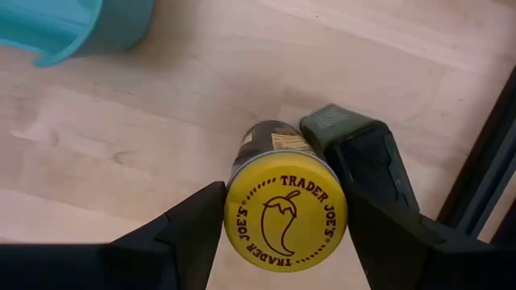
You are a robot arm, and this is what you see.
For alignment with the teal bin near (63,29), how should the TCP move across and up or down in its own frame? -> Left: 14.4cm, up: 6.9cm
I want to know the distance between the gripper fingertips and the yellow lid. -> 1.6cm
